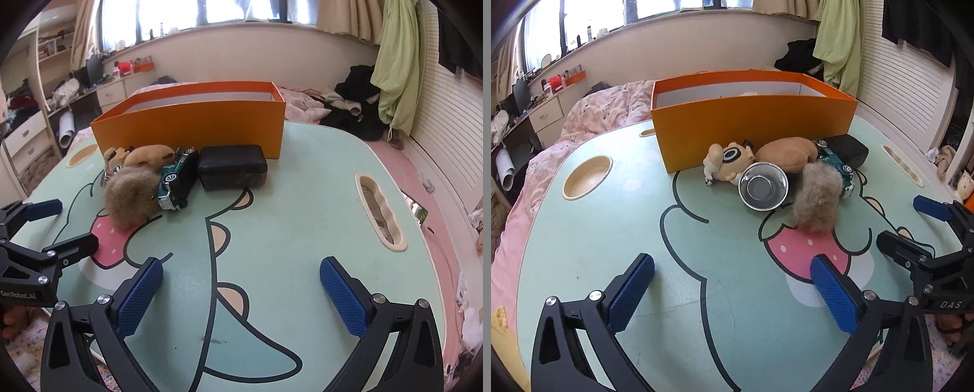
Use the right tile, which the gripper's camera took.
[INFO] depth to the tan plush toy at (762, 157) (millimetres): 143
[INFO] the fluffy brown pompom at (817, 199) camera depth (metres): 0.107
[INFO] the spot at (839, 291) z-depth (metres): 0.067
